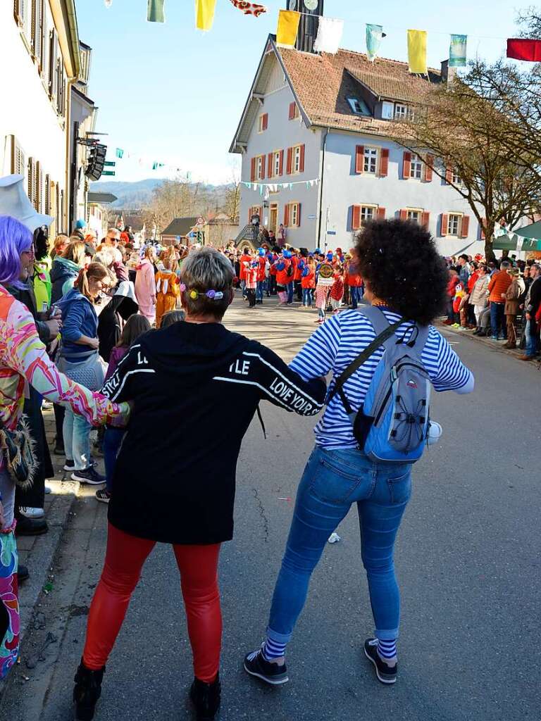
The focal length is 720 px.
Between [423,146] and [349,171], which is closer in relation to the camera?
[423,146]

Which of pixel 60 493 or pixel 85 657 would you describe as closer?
pixel 85 657

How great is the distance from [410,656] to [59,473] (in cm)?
334

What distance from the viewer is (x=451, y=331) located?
20.5 metres

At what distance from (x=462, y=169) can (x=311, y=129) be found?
17808mm

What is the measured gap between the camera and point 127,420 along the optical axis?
2.72m

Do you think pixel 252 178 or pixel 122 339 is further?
pixel 252 178

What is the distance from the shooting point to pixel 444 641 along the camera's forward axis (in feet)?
11.6

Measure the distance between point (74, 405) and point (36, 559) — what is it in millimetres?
1847

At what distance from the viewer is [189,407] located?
258 centimetres

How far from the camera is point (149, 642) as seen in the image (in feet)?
11.1

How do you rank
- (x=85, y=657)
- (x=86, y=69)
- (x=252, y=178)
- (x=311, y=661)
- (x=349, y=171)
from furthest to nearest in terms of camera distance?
(x=252, y=178)
(x=349, y=171)
(x=86, y=69)
(x=311, y=661)
(x=85, y=657)

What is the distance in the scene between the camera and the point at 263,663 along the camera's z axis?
122 inches

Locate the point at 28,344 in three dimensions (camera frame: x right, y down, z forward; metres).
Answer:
(-0.86, -0.06, 2.57)

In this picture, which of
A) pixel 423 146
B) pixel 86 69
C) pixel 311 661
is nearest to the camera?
pixel 311 661

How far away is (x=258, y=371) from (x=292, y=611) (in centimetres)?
112

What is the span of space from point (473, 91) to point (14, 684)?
17909mm

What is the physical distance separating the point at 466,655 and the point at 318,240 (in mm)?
39000

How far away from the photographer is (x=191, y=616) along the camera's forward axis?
2.77 metres

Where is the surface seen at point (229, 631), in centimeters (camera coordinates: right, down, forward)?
(-20, 132, 352)

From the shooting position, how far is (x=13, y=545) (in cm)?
275

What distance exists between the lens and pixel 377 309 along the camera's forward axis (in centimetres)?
284

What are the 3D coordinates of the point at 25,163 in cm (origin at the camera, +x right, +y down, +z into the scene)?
(-439, -353, 1295)
